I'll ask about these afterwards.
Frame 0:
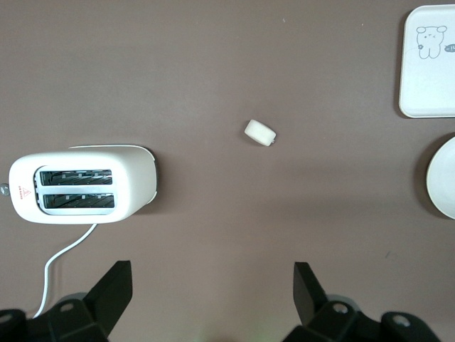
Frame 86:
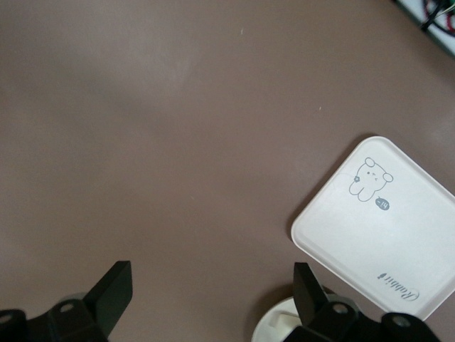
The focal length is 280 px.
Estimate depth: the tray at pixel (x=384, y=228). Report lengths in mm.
~465 mm
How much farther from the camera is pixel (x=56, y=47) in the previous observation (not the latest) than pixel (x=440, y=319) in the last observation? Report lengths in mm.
91 mm
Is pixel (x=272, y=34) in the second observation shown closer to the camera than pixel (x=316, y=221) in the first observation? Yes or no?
Yes
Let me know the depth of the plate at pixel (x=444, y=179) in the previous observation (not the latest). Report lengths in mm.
~609 mm
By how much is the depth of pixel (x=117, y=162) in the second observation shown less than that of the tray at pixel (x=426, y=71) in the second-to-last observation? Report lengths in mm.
151 mm
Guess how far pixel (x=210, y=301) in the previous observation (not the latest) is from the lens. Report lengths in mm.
~675 mm
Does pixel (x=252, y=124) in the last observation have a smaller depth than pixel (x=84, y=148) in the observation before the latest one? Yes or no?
Yes
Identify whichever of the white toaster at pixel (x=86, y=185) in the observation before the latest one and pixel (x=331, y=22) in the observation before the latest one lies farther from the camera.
Pixel (x=331, y=22) in the observation before the latest one
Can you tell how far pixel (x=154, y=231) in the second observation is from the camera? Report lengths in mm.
~454 mm
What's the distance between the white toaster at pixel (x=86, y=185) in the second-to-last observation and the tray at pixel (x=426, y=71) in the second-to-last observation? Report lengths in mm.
~723 mm
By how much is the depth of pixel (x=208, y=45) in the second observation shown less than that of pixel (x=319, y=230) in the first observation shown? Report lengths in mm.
239 mm
